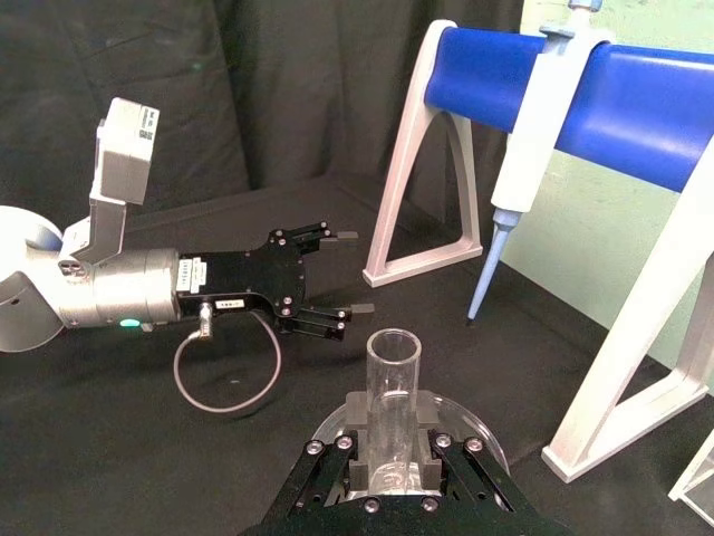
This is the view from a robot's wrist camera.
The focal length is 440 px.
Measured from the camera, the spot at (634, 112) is 26.2 centimetres away.
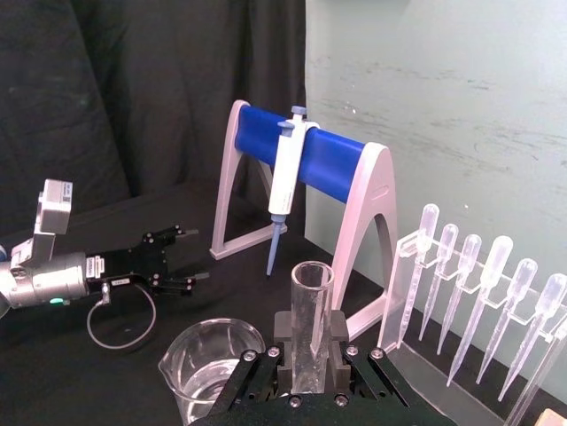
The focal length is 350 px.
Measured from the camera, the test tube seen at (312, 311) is 13.9 centimetres away.
